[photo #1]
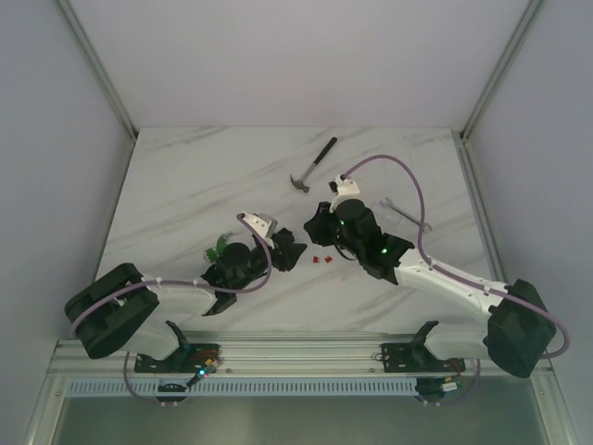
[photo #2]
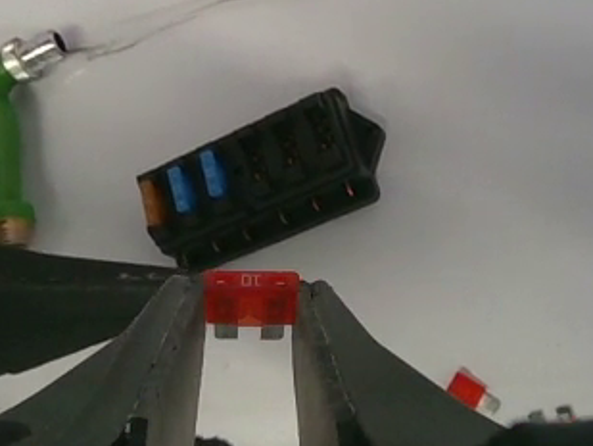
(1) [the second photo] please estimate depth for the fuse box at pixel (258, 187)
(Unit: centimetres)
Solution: 29.7 cm.
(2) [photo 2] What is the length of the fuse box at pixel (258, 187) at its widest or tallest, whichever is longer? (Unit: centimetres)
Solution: 10.4 cm.
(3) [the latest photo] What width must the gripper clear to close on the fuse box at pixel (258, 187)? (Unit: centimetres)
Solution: 4.8 cm.
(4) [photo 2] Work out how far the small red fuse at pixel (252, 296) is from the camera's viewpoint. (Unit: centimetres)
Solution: 14.2 cm.
